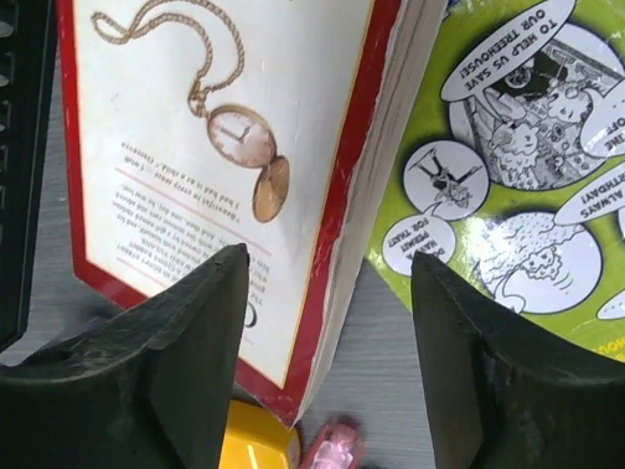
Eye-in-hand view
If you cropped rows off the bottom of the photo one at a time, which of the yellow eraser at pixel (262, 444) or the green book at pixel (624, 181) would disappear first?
the yellow eraser
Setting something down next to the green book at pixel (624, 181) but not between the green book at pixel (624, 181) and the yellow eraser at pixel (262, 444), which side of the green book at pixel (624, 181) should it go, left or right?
right
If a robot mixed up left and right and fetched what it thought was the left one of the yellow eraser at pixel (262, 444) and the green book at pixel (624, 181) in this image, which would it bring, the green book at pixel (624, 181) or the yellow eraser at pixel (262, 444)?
the green book
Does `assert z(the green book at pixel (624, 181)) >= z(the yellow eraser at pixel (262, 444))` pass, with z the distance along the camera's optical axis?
no
